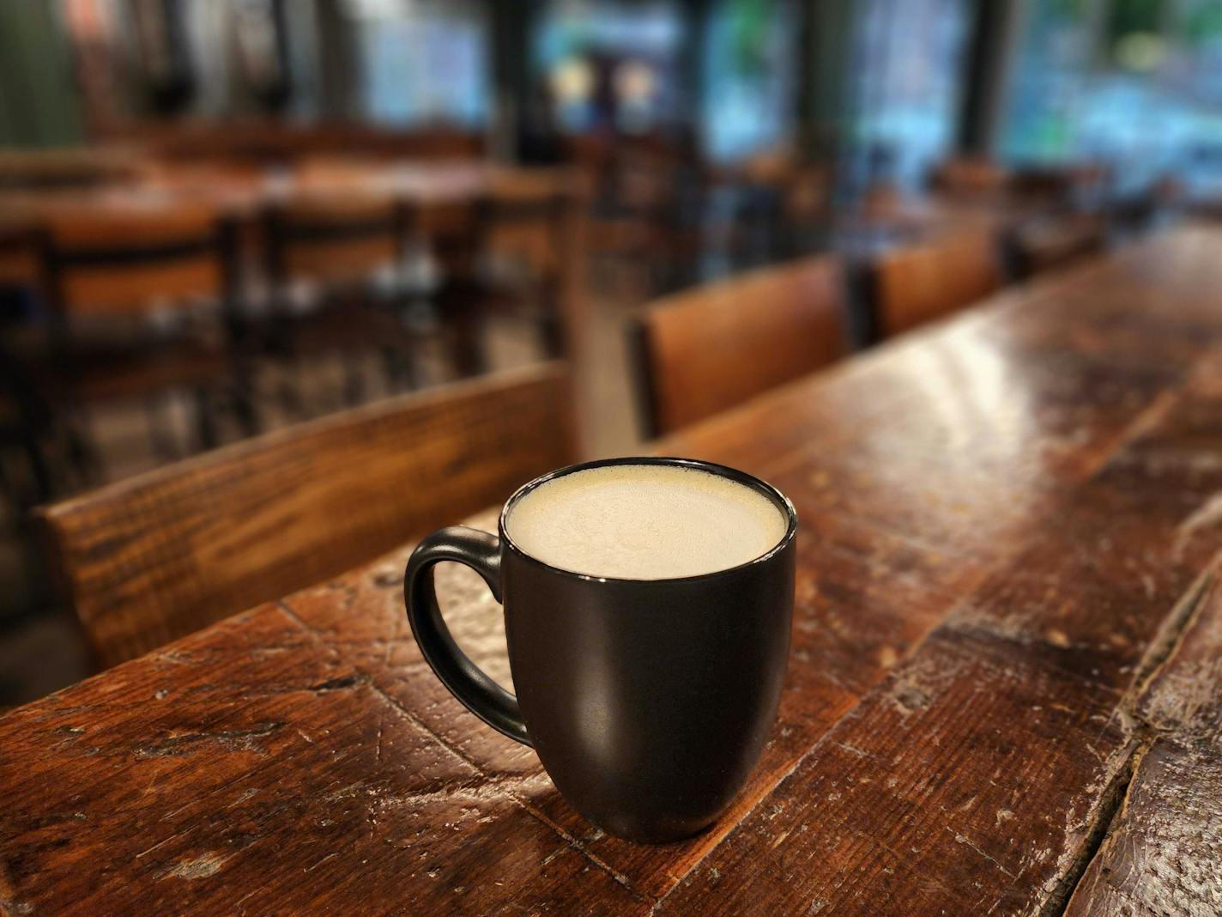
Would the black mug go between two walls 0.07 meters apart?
No.
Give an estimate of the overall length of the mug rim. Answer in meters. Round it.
0.10
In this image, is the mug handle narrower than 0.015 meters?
No.
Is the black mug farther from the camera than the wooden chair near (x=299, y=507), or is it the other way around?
wooden chair
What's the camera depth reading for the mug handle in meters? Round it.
0.39
